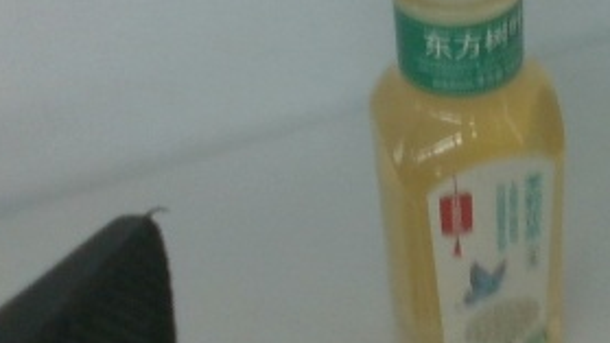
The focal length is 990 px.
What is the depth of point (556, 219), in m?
0.34
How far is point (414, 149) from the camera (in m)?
0.31
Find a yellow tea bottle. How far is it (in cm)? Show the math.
Pixel: (466, 112)
Opposite edges: (377, 154), (563, 137)
Apparent span = √((563 − 377)² + (154 − 137)²) = 187 px
True span ≈ 6.0 cm
Distance = focal length × true span ÷ apparent span = 990 × 6.0 ÷ 187 = 31.8 cm
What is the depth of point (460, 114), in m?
0.31
